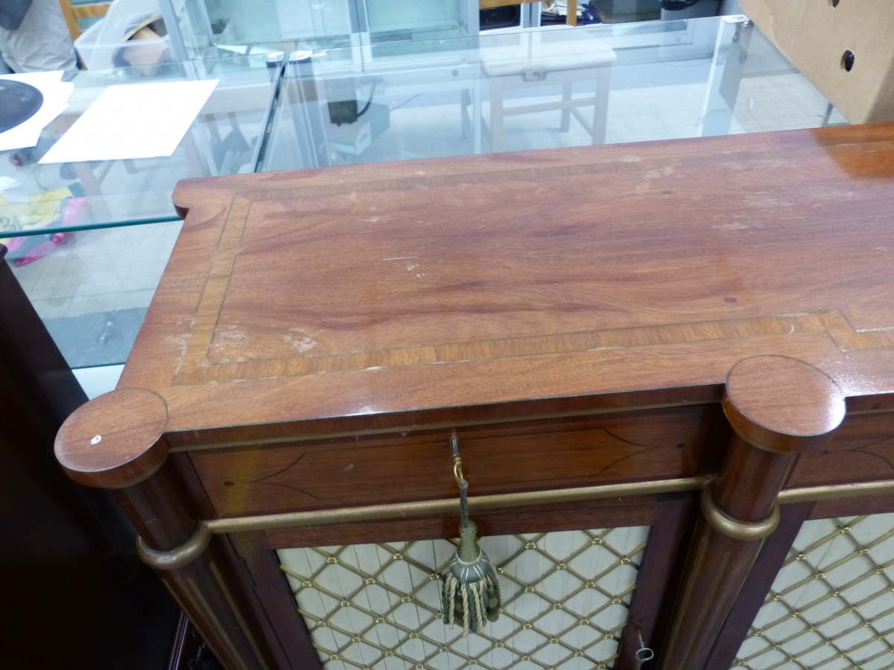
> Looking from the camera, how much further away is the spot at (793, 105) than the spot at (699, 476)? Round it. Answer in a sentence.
That's about 33cm.
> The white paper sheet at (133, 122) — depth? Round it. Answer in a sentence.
It's 122cm away.
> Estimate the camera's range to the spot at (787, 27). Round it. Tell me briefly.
Looks like 123cm.
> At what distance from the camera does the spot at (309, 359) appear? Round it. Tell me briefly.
81cm.
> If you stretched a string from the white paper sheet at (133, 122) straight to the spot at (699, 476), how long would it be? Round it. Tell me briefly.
About 92cm.
